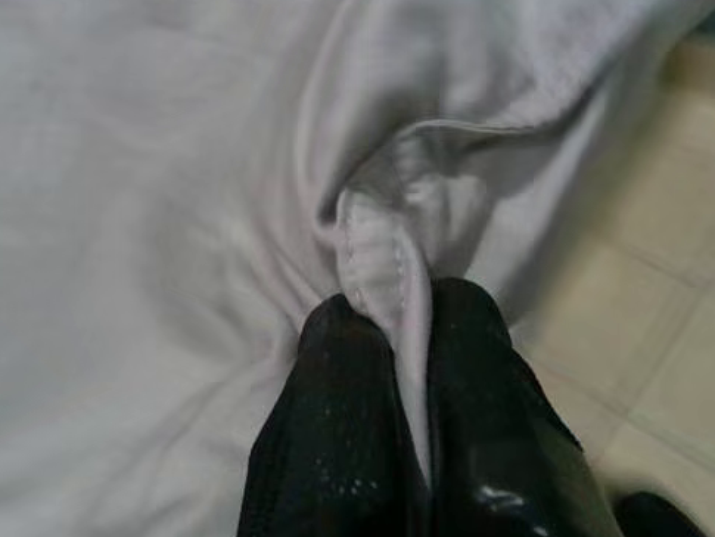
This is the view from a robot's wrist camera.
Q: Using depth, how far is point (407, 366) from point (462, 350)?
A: 0.007 m.
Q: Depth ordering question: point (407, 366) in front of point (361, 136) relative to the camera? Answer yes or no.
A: Yes.
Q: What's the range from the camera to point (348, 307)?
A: 0.079 m.
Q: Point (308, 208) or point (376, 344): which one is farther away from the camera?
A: Point (308, 208).
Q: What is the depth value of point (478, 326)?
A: 0.073 m.
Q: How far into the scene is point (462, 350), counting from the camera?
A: 0.069 m.
